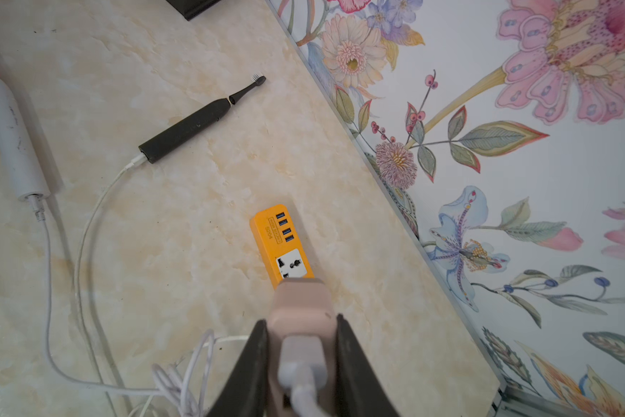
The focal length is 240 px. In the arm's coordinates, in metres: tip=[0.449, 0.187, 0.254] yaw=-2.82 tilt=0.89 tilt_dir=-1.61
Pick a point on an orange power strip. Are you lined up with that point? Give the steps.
Orange power strip: pixel (278, 240)
Going straight down, the gripper lands at: (301, 337)
Offset right in the image ≈ 0.055 m (as if seen from straight overhead; perspective puts the point's pixel left of the landing spot)
Offset up in the image ≈ 0.077 m
Image right, in the arm's axes = (cos(yaw), sin(yaw)) = (cos(-2.82), sin(-2.82)) = (-0.949, -0.316)
Image up, in the arm's axes = (-sin(yaw), cos(yaw)) = (0.316, -0.949)
Move = offset right × image right + offset up × image up = 0.055 × (-0.949, -0.316) + 0.077 × (0.316, -0.949) = (-0.028, -0.090) m
Target = tip + move = (0.449, 0.187) + (-0.028, -0.090) = (0.421, 0.097) m
Length of the move = √((-0.028)² + (-0.090)²) = 0.094 m
Lined up (within 0.02 m)? 0.094 ≥ 0.02, so no
